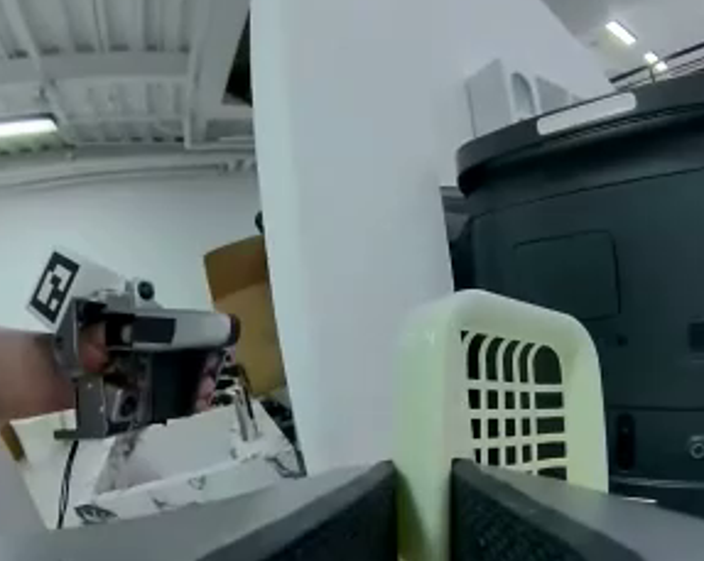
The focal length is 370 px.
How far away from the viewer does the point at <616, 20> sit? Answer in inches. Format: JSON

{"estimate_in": 147.1}

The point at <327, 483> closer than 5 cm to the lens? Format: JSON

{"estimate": false}

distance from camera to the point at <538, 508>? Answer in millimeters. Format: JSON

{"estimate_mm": 68}

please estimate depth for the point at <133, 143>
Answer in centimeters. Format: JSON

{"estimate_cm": 335.2}

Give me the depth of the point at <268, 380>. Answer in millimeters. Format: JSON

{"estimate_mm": 1570}

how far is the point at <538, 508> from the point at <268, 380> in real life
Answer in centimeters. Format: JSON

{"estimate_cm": 159.7}

